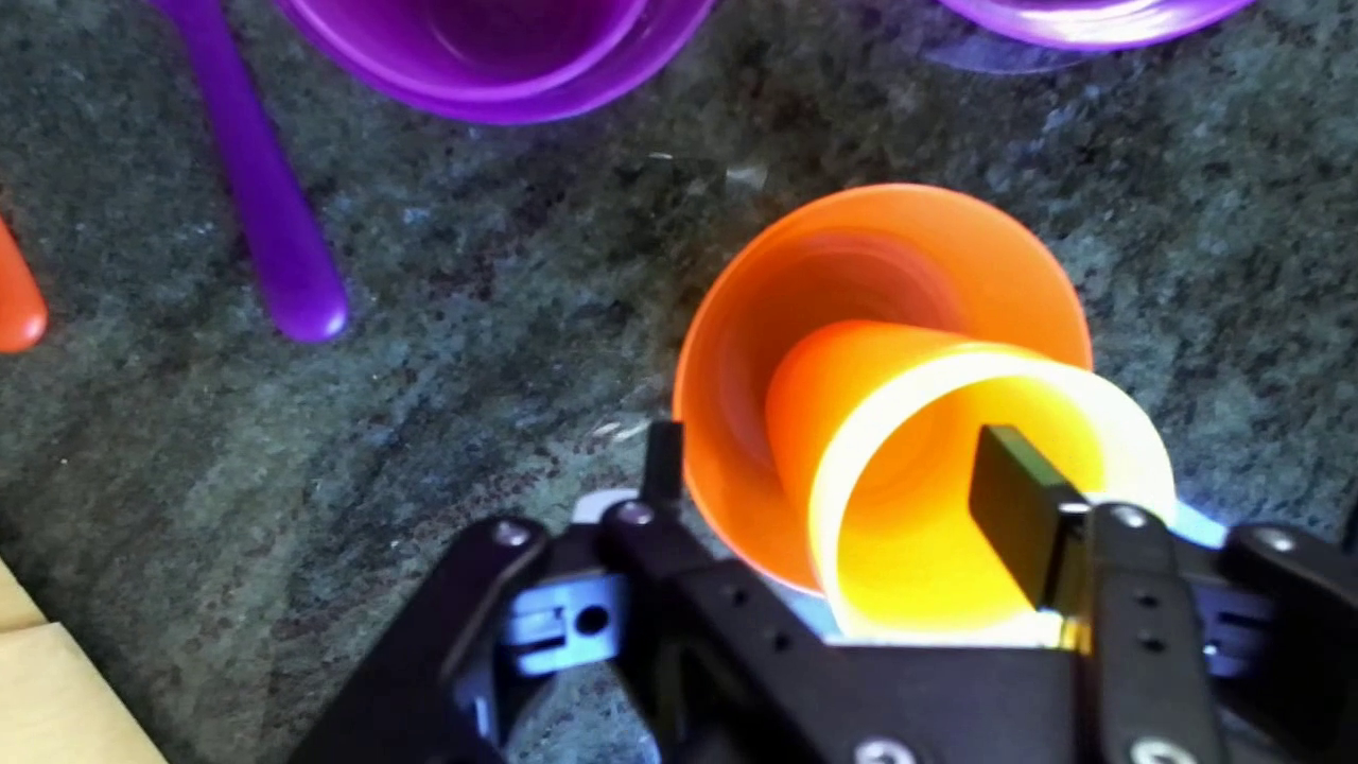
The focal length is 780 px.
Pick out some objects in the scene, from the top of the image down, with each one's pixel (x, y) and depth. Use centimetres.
orange cup: [934, 258], 23.7 cm
purple spoon: [301, 288], 22.7 cm
orange utensil handle: [23, 312], 22.0 cm
orange cup: [873, 428], 16.4 cm
light wooden block: [17, 610], 23.3 cm
light wooden block: [56, 707], 22.8 cm

